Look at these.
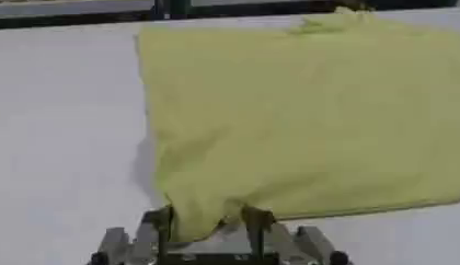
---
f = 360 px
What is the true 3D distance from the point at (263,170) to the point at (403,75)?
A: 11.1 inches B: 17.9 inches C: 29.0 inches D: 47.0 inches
A
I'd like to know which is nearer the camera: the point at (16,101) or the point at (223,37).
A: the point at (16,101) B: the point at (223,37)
A
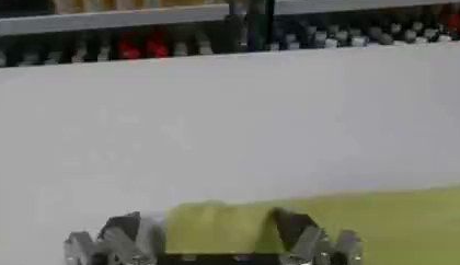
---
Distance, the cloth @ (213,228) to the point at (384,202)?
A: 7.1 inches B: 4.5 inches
B
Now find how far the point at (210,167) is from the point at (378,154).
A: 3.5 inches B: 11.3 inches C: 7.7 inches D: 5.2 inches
D
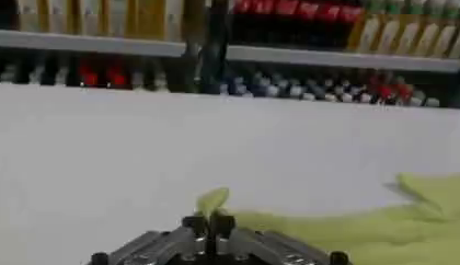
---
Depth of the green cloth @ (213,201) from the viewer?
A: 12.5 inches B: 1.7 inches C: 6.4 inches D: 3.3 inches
A
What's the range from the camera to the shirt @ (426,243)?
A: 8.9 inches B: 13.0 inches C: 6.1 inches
B
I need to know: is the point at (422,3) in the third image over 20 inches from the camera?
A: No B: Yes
B
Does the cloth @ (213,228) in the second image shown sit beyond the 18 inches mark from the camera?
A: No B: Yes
A
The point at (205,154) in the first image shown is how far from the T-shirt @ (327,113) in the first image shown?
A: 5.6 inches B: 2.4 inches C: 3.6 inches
A
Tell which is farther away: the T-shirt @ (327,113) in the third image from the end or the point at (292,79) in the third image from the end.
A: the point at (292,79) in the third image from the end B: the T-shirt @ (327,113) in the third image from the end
A
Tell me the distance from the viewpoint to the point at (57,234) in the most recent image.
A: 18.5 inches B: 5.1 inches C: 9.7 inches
C
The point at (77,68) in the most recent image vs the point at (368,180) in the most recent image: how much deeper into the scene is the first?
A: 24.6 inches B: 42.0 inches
A
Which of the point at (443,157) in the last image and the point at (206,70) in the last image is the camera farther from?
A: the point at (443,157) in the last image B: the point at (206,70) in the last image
B
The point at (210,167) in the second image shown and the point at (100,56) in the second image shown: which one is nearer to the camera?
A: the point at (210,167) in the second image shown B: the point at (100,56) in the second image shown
A
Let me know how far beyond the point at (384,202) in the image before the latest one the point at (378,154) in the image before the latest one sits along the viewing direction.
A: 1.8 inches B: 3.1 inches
A
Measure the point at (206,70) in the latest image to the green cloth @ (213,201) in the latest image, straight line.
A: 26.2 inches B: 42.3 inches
A
